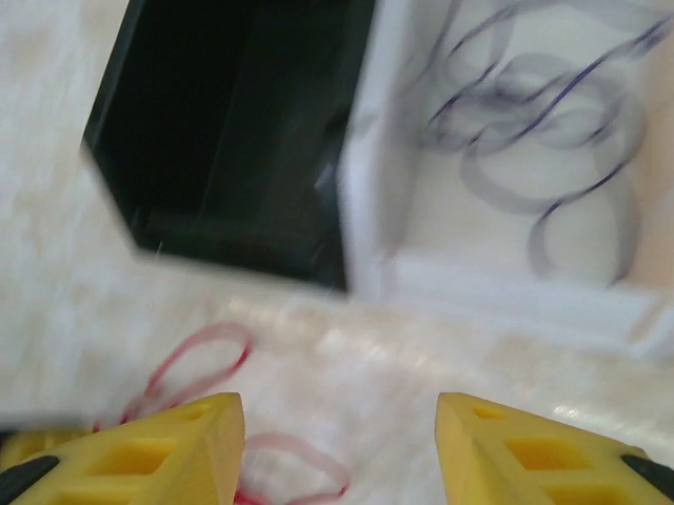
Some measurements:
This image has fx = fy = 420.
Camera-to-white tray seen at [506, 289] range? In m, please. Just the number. 0.149
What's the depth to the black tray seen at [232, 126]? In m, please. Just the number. 0.251
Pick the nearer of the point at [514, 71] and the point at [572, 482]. point at [572, 482]
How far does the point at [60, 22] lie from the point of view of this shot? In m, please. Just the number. 0.326
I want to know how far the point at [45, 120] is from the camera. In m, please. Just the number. 0.307
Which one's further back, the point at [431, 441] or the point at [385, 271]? point at [431, 441]
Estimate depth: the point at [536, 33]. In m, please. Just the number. 0.209
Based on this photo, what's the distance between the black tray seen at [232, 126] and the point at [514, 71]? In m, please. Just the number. 0.160
